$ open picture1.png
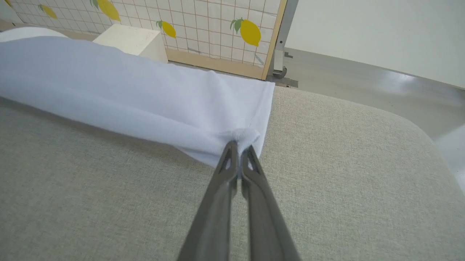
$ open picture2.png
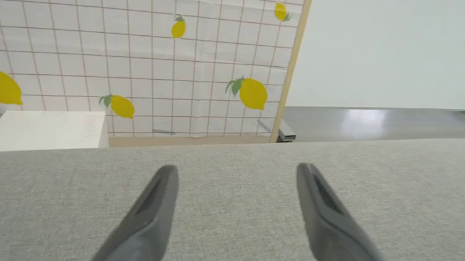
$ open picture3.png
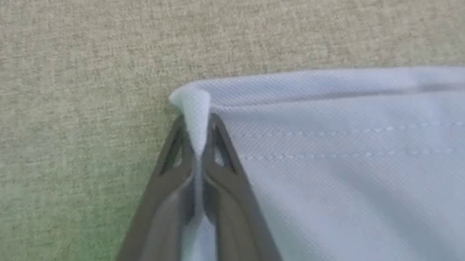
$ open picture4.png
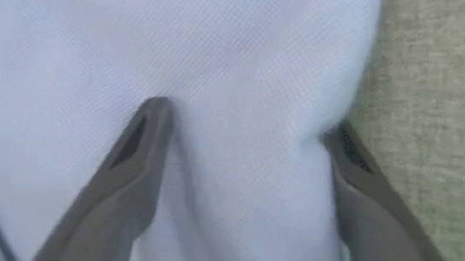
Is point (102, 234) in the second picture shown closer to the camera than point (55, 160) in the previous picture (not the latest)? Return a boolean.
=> false
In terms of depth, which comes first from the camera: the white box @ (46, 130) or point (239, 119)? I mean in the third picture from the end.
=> the white box @ (46, 130)
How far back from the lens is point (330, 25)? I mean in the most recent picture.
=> 89 mm
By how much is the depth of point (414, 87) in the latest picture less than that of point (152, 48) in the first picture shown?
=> 647 mm
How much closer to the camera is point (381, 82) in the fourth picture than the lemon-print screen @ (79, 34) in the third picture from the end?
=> 563 mm
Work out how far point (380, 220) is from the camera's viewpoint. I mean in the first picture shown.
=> 182 mm
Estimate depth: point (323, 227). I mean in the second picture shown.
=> 84 mm
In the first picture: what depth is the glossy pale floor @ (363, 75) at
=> 922 mm
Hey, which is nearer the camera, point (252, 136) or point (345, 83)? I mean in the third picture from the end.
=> point (252, 136)
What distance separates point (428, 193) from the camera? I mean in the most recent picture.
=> 85 mm
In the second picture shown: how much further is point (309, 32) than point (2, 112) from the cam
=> 264 mm
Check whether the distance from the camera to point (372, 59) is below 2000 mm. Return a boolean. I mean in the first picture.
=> true
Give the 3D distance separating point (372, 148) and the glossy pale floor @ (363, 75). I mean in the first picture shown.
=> 898 mm
